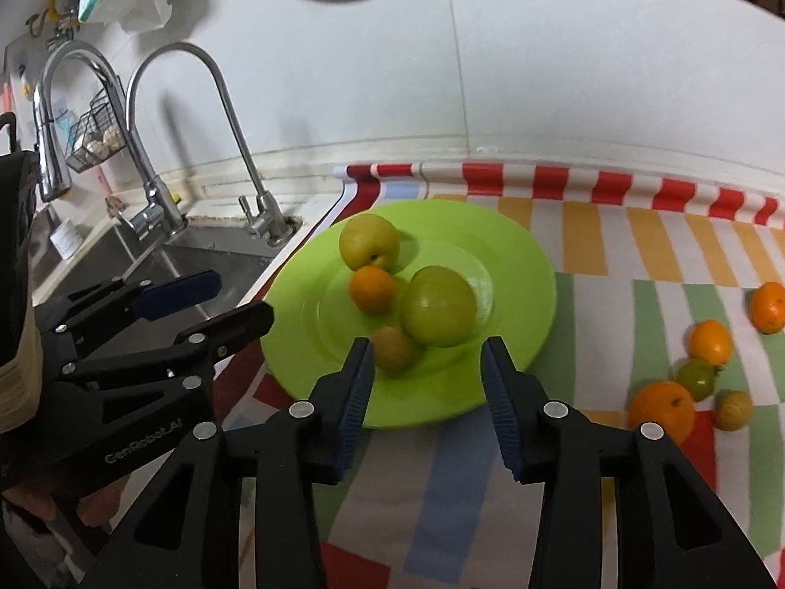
[request] What horizontal direction, left or right, takes the yellow-green round fruit at (439, 304) to the tap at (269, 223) in this picture?
Options: right | left
[reply] left
[request] To bring the green plate at (505, 267) to the tap, should the robot move it toward the left or the right side of the image?
Options: right | left
[reply] left
[request] In terms of width, is the yellow-green round fruit at (439, 304) larger than 20 millimeters?
Options: No | Yes
[reply] Yes
[request] Depth check: is the tap closer to or farther from the camera than the yellow-green round fruit at (439, 304) is? Answer closer or farther.
Options: closer | farther
[reply] farther
